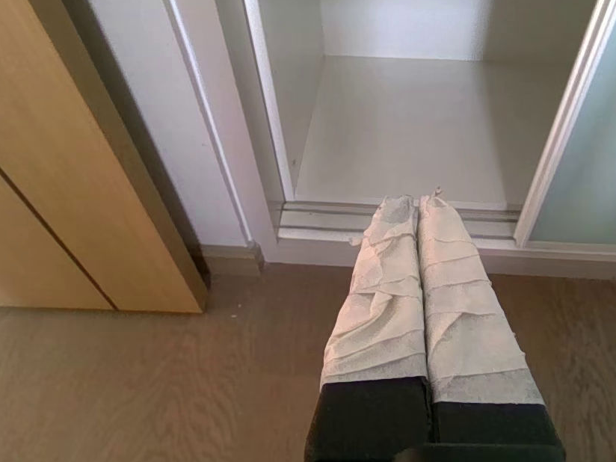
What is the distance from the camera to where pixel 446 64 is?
1143 millimetres

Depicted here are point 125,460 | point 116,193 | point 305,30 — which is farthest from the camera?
point 305,30

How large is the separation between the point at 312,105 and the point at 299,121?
0.497 feet

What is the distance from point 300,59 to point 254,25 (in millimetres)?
279

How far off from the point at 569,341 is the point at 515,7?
730 millimetres

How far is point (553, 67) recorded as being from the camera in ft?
3.65

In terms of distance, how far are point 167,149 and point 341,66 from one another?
0.63 metres

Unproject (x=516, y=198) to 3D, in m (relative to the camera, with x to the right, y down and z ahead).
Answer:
(0.387, -0.061, 0.869)

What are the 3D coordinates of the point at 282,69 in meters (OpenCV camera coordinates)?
(-0.037, -0.249, 0.764)

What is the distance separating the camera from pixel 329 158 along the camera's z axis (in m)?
0.97

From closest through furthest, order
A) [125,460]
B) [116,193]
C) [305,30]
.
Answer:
[116,193] < [125,460] < [305,30]

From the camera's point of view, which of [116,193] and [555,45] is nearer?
[116,193]

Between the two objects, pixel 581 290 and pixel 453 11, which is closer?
pixel 581 290

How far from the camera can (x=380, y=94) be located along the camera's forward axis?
1089mm

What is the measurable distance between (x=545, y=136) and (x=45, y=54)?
34.53 inches

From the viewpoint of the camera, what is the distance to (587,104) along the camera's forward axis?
22.76 inches

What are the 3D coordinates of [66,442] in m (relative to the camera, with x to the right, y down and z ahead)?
(-0.349, 0.310, 0.751)

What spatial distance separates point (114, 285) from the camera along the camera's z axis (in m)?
0.77

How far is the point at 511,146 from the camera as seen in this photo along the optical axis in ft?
3.12

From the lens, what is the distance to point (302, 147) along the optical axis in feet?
3.18

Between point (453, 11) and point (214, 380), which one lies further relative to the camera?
point (453, 11)

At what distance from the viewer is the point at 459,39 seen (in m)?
1.12

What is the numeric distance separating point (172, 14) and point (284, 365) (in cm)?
51.6
